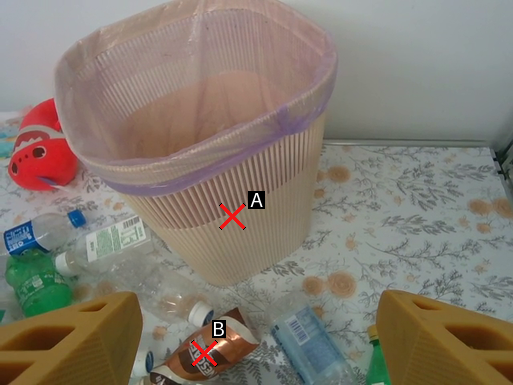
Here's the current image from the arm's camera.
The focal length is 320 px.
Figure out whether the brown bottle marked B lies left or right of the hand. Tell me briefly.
From what I can see, left.
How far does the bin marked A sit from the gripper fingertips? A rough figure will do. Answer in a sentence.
It measures 22 centimeters.
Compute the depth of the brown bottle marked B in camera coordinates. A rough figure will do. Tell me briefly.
37 centimeters, roughly.
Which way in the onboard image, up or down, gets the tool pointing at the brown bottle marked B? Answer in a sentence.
That's a move down.
